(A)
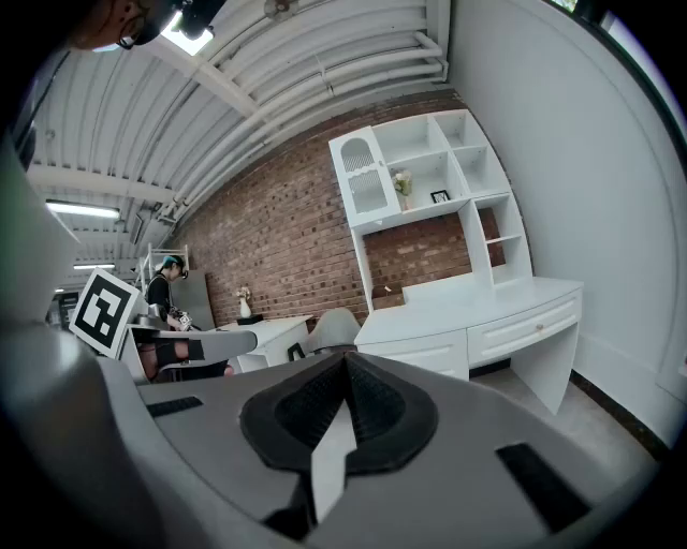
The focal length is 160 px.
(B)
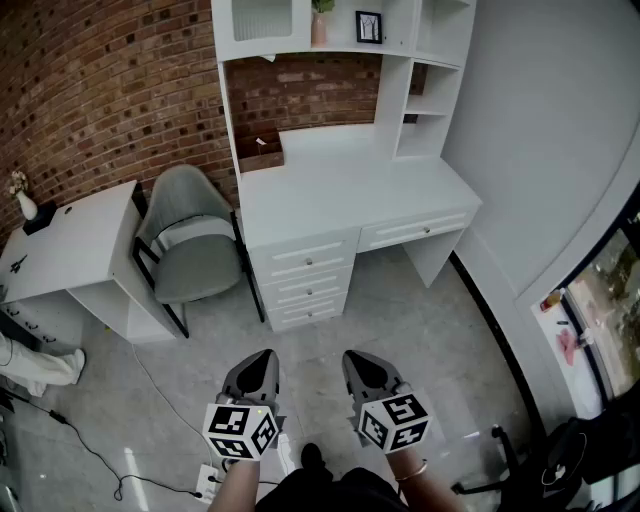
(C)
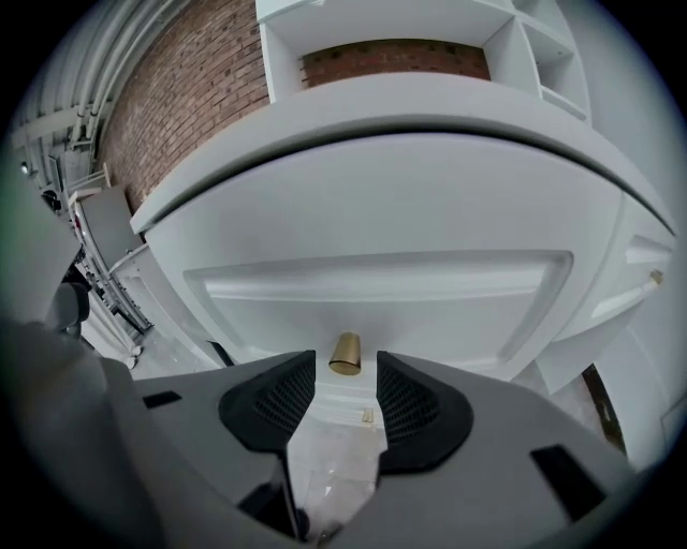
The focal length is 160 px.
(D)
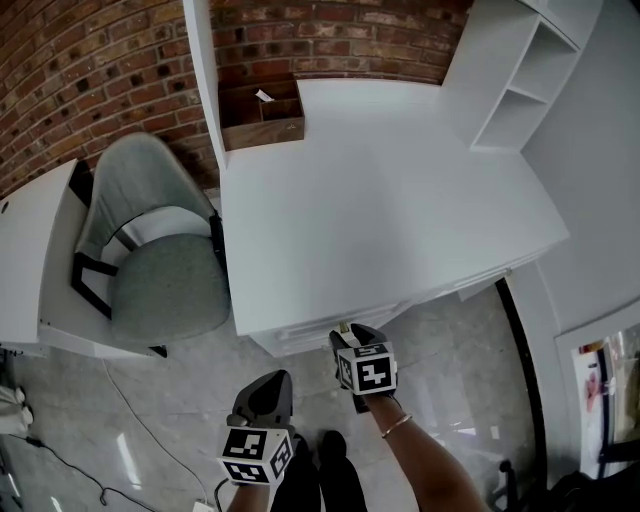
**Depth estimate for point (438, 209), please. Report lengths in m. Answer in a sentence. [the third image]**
The camera is 0.05 m from point (438, 209).

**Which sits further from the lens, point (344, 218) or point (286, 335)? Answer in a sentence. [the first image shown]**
Point (344, 218) is the more distant one.

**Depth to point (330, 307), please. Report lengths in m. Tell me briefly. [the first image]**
Around 1.34 m.

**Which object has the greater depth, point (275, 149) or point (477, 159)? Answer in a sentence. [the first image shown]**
The more distant is point (275, 149).

